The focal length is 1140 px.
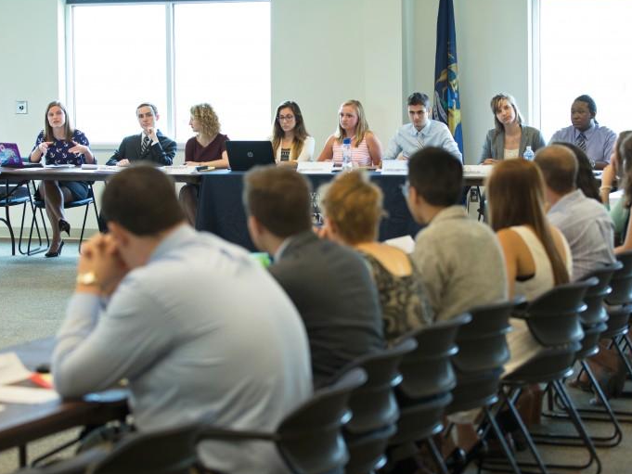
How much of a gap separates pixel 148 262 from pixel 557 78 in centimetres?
896

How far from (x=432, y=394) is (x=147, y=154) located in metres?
7.24

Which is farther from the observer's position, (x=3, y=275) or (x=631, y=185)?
(x=3, y=275)

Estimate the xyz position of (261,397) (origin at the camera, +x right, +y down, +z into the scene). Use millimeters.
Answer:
(-115, 336, 2394)

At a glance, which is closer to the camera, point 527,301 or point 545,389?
point 527,301

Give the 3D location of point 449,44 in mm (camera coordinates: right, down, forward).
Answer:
(1239, -1789, 10512)

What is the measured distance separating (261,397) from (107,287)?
529 millimetres

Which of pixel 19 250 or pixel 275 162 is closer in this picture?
pixel 275 162

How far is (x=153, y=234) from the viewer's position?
254 centimetres

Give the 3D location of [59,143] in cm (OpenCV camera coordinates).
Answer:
(-227, -83, 1012)

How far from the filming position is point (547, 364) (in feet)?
12.3

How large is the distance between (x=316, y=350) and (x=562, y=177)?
6.80 ft

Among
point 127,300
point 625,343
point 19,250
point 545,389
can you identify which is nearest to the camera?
point 127,300

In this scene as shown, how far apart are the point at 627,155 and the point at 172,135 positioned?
7.04 meters

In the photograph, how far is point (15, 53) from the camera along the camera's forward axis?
37.8 ft

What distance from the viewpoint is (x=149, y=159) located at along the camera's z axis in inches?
395

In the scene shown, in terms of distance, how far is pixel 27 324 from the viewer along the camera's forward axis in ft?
22.6

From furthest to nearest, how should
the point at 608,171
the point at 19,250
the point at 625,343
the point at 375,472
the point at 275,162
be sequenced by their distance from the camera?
the point at 19,250, the point at 275,162, the point at 608,171, the point at 625,343, the point at 375,472

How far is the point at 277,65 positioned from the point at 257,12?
2.24 feet

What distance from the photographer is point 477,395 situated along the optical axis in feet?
11.1

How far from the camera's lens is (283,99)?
11.0 meters

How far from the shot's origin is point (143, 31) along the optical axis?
1155cm

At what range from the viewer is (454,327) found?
303 cm
